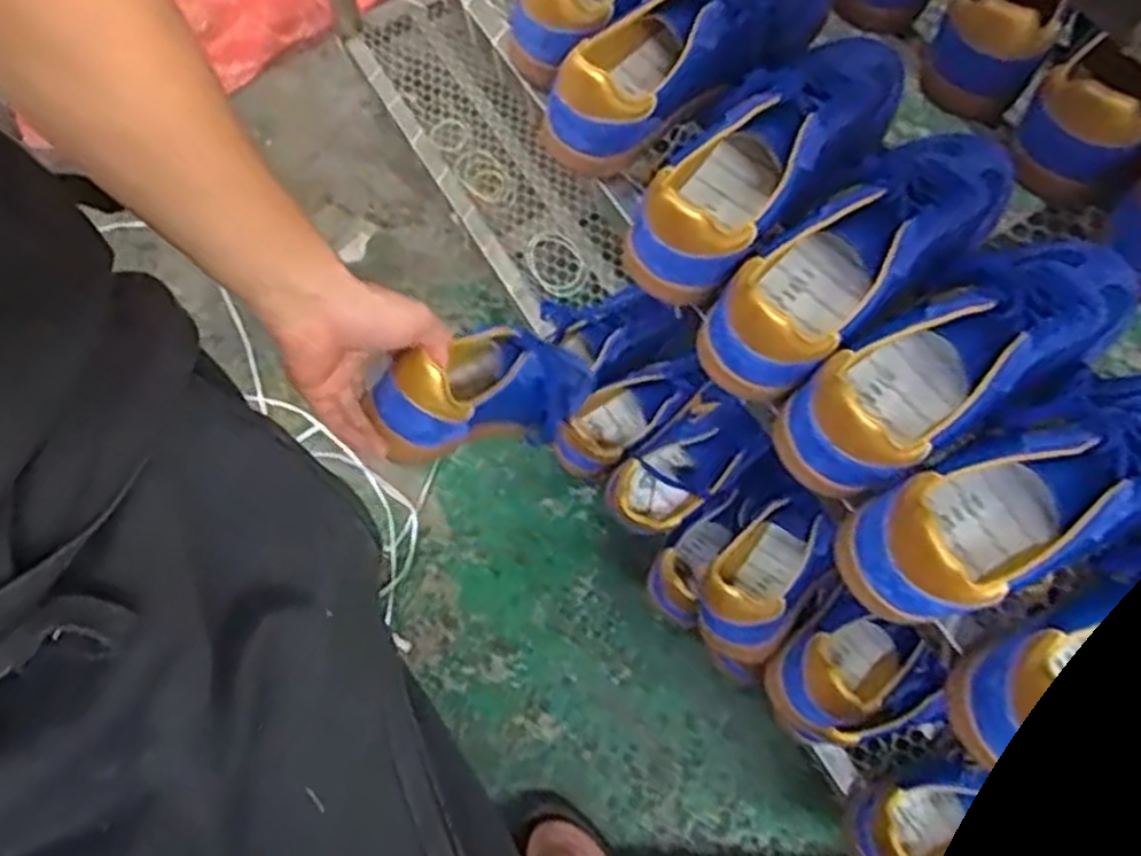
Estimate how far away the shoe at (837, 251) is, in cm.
56.1
